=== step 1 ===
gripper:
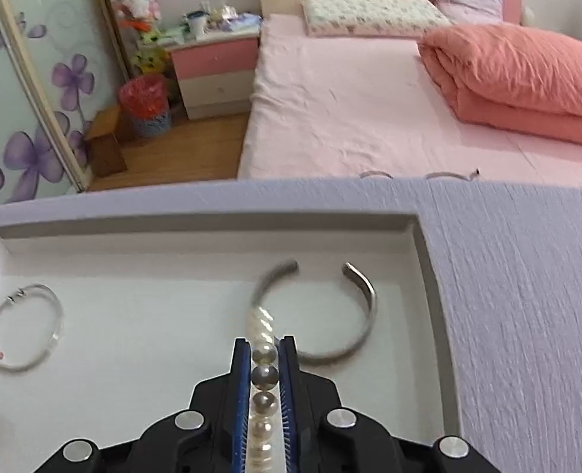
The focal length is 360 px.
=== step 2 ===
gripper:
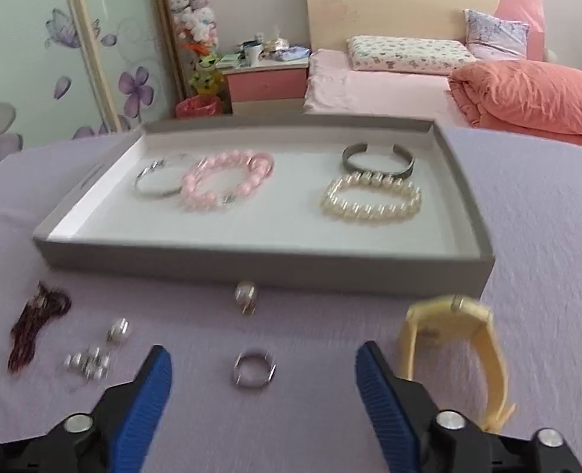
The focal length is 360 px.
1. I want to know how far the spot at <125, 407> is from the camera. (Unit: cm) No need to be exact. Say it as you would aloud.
Seven centimetres.
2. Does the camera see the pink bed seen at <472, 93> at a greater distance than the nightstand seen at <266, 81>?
No.
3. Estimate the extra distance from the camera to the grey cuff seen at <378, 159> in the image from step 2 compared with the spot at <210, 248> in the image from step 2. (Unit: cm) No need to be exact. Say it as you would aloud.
Thirteen centimetres.
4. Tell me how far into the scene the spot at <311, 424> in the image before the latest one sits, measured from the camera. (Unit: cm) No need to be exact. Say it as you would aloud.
Eight centimetres.
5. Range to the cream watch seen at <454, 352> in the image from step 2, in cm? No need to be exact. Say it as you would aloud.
Eighteen centimetres.
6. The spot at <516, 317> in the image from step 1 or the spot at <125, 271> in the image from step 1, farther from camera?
The spot at <125, 271> in the image from step 1.
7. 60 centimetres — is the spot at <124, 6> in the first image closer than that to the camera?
No.
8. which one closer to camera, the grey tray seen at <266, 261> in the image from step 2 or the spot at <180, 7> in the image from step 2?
The grey tray seen at <266, 261> in the image from step 2.
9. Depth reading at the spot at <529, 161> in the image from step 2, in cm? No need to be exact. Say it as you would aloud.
Thirty-four centimetres.
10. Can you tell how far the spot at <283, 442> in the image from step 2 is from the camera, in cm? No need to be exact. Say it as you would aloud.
Fifteen centimetres.
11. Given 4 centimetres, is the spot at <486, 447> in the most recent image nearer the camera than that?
No.
